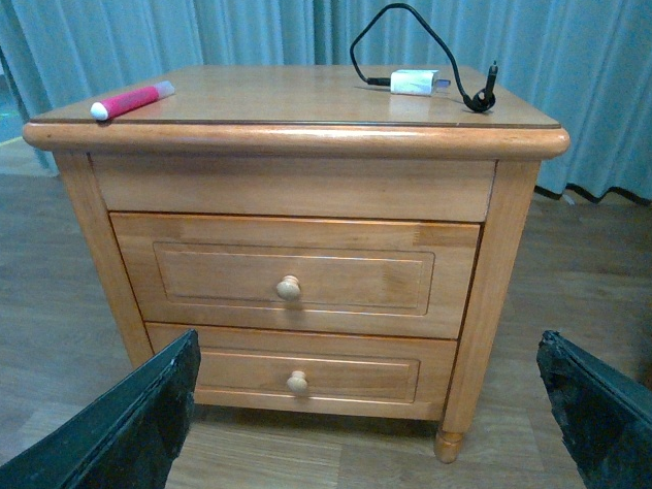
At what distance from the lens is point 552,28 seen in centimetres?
110.7

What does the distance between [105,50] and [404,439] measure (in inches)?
59.46

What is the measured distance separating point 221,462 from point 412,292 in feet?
1.33

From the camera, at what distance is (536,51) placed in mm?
1146

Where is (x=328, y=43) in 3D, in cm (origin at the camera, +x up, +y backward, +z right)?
(60.8, -124.4, 0.7)

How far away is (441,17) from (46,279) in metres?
1.27

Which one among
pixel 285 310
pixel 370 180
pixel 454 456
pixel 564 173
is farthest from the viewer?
pixel 564 173

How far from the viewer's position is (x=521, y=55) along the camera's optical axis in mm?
1158

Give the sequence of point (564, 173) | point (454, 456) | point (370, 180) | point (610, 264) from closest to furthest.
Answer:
point (370, 180), point (454, 456), point (610, 264), point (564, 173)

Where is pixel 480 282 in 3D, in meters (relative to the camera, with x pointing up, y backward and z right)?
(-0.039, -0.420, 0.158)

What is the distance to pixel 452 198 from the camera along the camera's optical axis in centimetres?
37.6

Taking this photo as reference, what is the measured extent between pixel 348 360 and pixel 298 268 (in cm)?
14.4

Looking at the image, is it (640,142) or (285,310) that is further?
(640,142)

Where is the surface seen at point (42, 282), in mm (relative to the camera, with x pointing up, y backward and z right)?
(-94, -1017, -707)

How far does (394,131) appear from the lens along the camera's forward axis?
34.1 centimetres

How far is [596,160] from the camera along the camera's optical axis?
127.4 centimetres

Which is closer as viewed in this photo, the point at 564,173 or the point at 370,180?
the point at 370,180

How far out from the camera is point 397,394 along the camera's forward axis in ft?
1.72

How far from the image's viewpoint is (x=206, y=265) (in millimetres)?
445

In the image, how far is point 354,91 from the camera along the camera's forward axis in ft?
1.55

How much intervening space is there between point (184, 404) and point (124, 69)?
63.54 inches

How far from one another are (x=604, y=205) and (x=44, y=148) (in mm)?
1496
